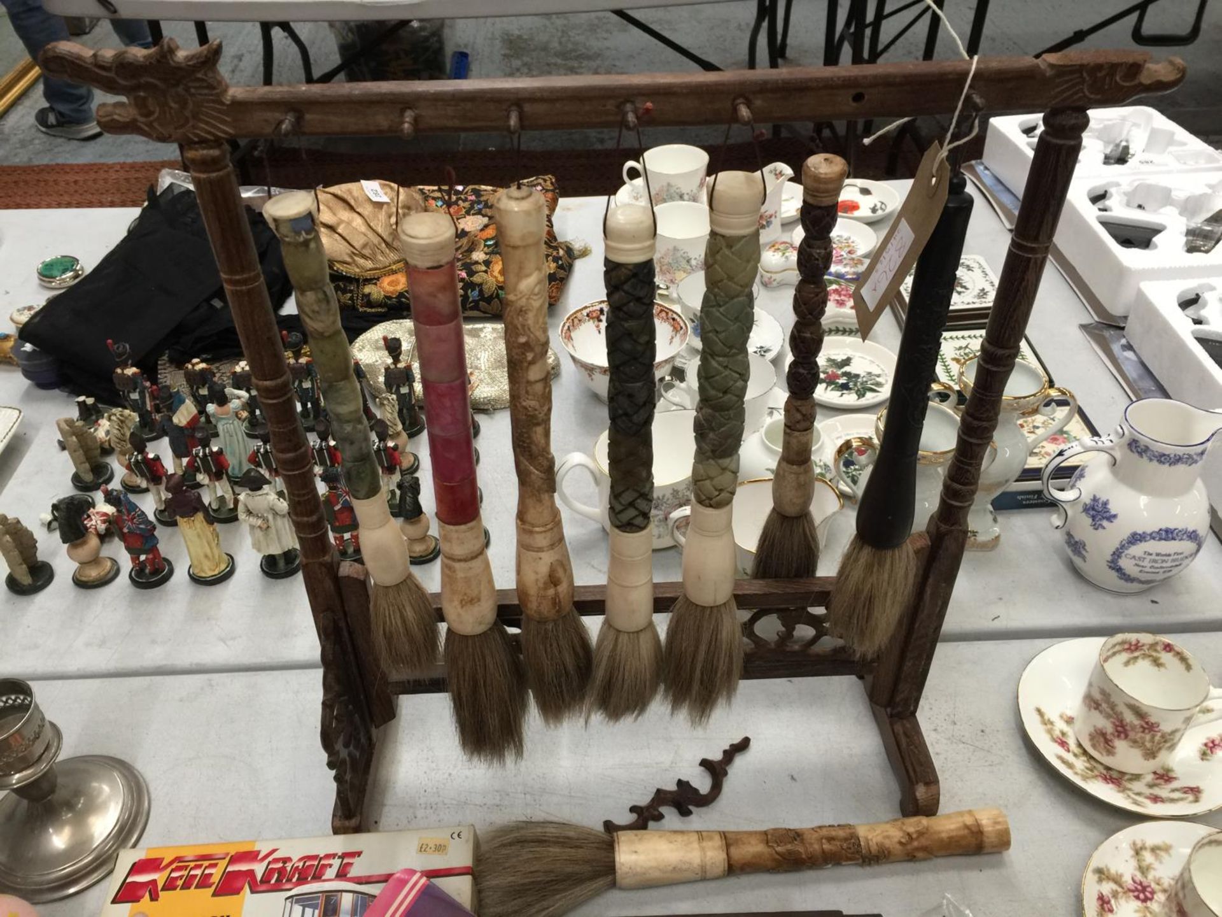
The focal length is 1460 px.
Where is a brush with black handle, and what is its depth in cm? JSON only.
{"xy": [893, 470], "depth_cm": 90.3}
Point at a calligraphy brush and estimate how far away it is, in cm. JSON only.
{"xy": [716, 460], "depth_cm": 83.5}
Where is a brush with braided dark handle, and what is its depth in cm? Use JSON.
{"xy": [628, 472], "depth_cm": 83.6}
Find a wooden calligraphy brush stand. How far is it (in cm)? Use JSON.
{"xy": [615, 100], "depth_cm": 76.5}
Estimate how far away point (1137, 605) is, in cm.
111.5
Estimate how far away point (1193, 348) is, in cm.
123.9
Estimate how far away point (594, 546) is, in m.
1.184
